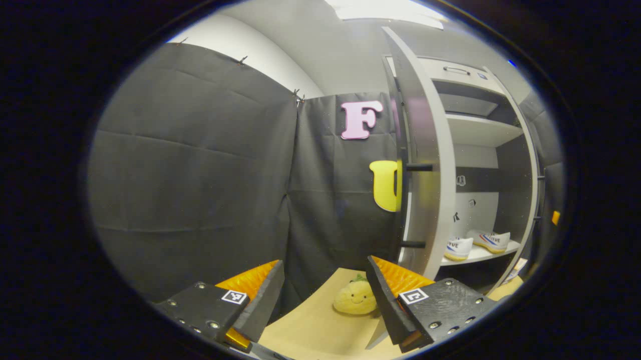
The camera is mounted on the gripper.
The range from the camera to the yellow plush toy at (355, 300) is 48.1 cm.
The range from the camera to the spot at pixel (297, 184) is 109.1 cm.
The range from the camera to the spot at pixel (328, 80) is 269.6 cm.
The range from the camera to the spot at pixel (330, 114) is 110.1 cm.
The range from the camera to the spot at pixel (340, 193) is 101.0 cm.
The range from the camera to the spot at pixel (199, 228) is 55.5 cm.
